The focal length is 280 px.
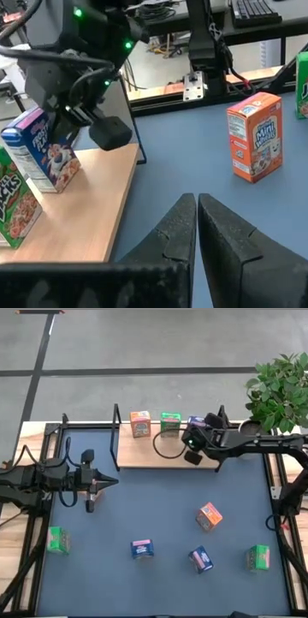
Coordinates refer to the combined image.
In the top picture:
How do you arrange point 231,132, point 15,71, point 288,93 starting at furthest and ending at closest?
point 15,71, point 288,93, point 231,132

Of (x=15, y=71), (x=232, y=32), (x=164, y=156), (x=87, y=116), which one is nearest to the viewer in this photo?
(x=87, y=116)

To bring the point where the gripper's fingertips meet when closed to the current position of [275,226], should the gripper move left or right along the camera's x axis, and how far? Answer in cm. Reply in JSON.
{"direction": "right", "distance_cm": 14.4}

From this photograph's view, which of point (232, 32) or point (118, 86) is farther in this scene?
point (232, 32)

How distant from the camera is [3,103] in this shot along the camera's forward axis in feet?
11.91

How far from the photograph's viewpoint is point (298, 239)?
33.3cm

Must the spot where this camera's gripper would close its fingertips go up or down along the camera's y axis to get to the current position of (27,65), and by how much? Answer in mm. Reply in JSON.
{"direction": "up", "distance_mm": 123}

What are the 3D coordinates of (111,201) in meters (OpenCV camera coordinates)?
(-0.062, 0.070, 0.412)

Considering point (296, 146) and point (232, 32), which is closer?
point (296, 146)

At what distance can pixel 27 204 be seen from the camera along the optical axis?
403 millimetres

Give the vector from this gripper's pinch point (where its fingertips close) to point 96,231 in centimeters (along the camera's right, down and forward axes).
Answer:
(-9.3, 8.2, 26.2)

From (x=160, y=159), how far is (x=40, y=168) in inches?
8.51

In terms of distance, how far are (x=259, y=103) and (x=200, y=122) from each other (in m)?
0.24

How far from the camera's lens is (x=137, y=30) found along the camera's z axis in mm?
349

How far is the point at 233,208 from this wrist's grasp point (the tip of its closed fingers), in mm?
314

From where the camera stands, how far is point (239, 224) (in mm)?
75

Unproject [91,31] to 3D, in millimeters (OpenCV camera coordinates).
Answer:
(-66, -131, 300)

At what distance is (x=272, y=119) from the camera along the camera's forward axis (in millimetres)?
393

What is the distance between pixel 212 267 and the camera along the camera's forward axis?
0.258 ft

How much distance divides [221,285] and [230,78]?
2.437 ft

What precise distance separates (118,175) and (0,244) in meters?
0.19

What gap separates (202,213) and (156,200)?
0.37 m

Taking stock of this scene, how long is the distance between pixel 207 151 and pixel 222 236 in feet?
1.53

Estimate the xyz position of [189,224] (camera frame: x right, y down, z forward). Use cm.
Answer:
(1.0, 1.9, 7.6)

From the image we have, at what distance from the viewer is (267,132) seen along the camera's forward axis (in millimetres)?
398

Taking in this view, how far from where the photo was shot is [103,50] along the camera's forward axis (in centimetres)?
33.7

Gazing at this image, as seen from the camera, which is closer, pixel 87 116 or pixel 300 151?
pixel 87 116
